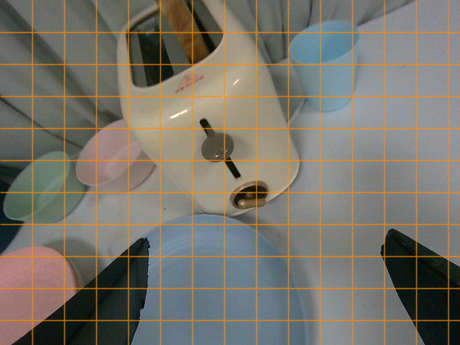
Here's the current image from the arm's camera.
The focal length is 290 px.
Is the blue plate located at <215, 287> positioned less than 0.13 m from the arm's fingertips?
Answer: no
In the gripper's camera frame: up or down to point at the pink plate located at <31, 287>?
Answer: Down from the camera's view.
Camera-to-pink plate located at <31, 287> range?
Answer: I'd say 0.36 m.
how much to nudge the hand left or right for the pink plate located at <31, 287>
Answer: That's 0.26 m left.
